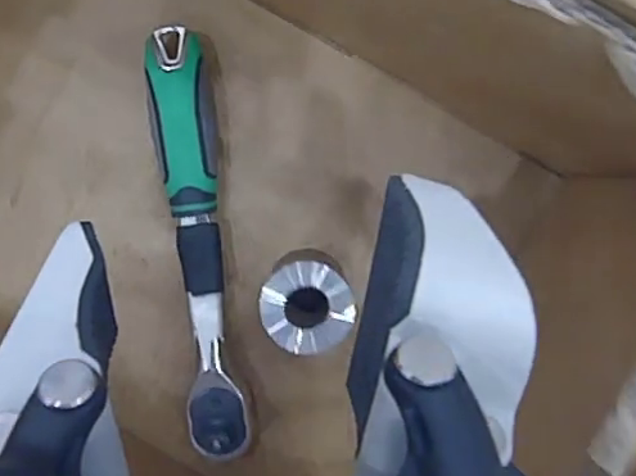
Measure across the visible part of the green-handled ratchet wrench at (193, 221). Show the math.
True span ~ 20.4 cm
Edge pixels: (172, 26), (220, 460)
Apparent span = sqrt((220 - 172)**2 + (460 - 26)**2) = 437 px
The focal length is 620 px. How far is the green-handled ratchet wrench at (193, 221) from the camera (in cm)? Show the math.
Depth = focal length * true span / apparent span = 620 * 20.4 / 437 = 28.9 cm
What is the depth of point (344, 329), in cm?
29.4
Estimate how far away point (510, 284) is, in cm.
8.9
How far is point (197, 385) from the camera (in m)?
0.294
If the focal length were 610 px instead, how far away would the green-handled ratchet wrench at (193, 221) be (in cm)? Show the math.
Depth = focal length * true span / apparent span = 610 * 20.4 / 437 = 28.5 cm
